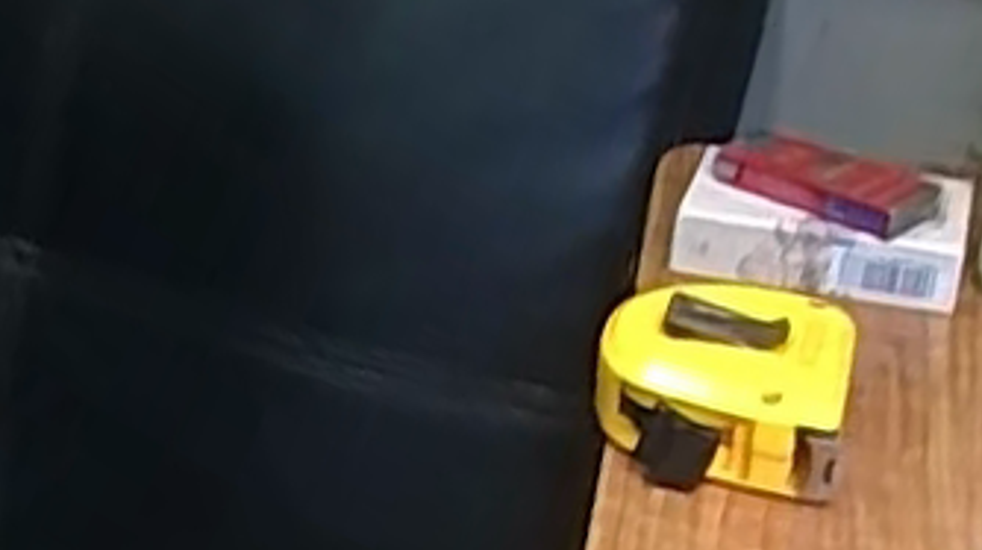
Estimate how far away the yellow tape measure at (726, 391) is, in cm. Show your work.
Opposite edges: (594, 389), (852, 389)
True size ≈ 7.1 cm
Size in the image = 852 - 594 = 258 px
Focal length ≈ 1660 px
Distance from the camera = focal length * true size / size in the image = 1660 * 7.1 / 258 = 45.7 cm
